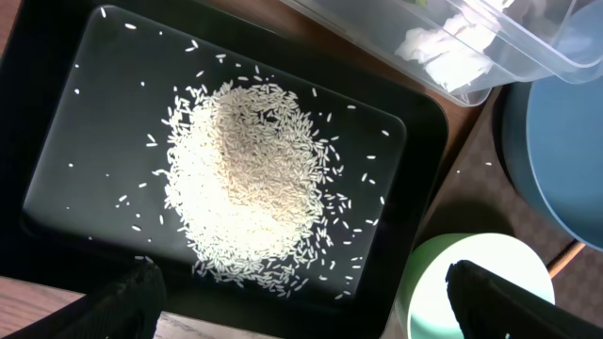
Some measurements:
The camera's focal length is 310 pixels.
Could you estimate how far the black tray at pixel column 61, row 262 is from the fingertips of the gripper? Roughly is fine. Reply in plain English.
From the fingertips, the distance to the black tray at pixel column 61, row 262 comes to 192mm.
How far are the tips of the gripper jaws from the pale green bowl at pixel column 493, row 250? Roughly is fine. Reply in plain English.
Measured at the fingertips, my distance to the pale green bowl at pixel column 493, row 250 is 208mm.
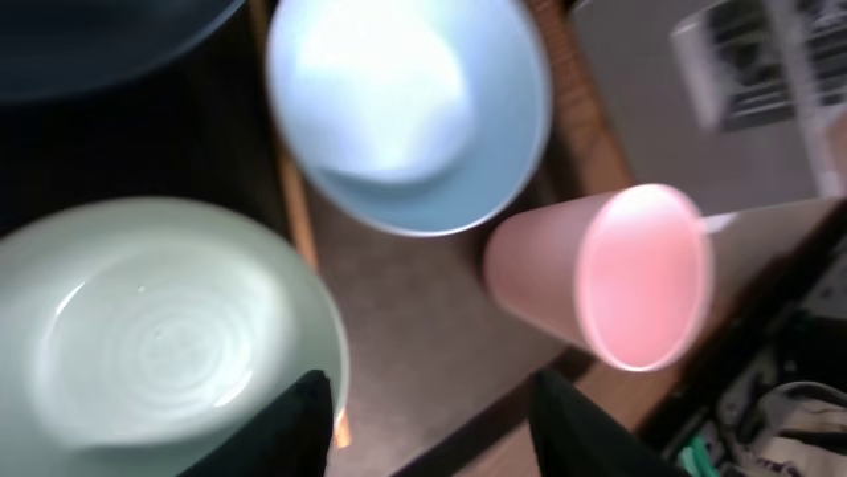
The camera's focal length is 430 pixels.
Could you estimate how far the dish at pixel column 168, row 313 is from the fingertips of the gripper? Roughly is fine. Reply in plain English.
From the fingertips, the distance to the dish at pixel column 168, row 313 comes to 129mm.
How far are the tips of the gripper jaws from the light blue bowl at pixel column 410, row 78? Roughly is fine. Reply in plain English.
Measured at the fingertips, my distance to the light blue bowl is 163mm.
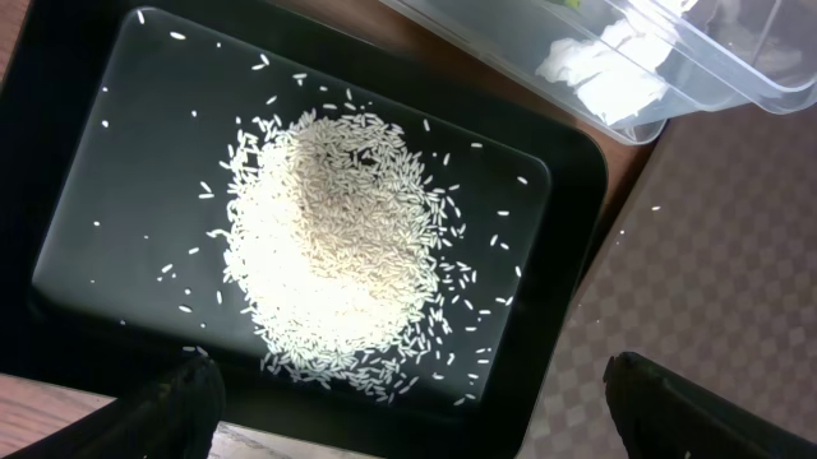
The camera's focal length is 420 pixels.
Could you estimate how far the black tray at pixel column 78, row 352 is from the fingertips of the gripper? Roughly is fine. Reply in plain English.
From the fingertips, the distance to the black tray at pixel column 78, row 352 comes to 194mm.
